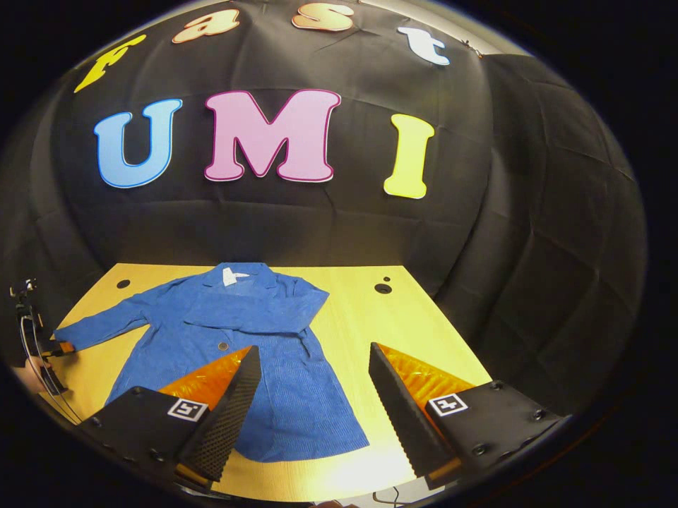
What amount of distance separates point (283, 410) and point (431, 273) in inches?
32.37

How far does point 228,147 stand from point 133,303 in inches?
22.14

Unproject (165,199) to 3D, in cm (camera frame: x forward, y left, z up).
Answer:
(51.4, 51.2, 19.6)

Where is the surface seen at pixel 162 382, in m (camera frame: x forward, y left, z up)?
(0.244, 0.306, -0.263)

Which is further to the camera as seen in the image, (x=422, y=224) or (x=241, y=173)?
(x=422, y=224)

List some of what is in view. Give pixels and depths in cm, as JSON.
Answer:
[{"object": "blue button-up jacket", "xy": [282, 386], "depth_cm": 31.7}, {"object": "yellow wooden table", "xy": [414, 331], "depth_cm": 50.4}]

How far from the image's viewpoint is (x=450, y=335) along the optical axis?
1.616ft

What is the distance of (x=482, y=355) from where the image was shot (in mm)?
711

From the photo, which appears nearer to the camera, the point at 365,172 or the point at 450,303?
the point at 365,172

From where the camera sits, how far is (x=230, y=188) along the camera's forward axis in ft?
1.83

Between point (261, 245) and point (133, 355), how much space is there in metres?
0.52

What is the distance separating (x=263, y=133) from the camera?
493mm

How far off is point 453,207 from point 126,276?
1222 mm

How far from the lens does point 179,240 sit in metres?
0.60

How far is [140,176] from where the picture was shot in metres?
0.44

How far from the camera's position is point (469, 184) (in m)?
0.72

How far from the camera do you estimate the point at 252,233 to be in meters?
0.65

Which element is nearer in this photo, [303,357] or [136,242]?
[303,357]
